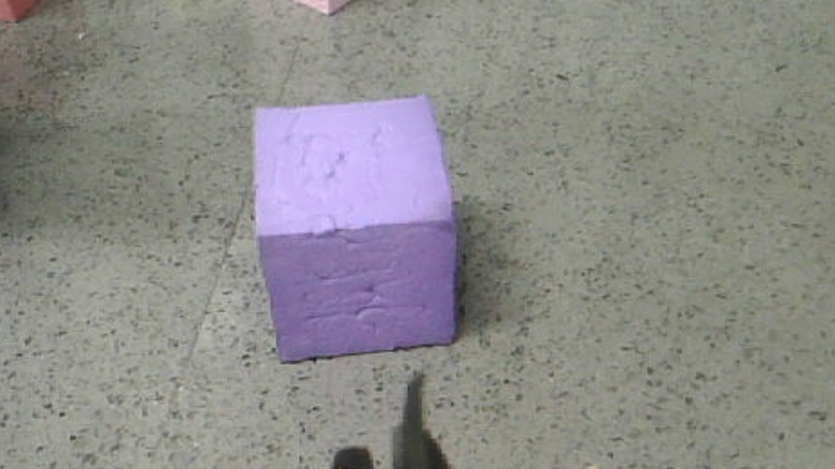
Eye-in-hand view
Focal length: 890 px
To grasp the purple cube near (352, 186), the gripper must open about six centimetres.
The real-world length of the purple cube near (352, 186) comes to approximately eight centimetres.
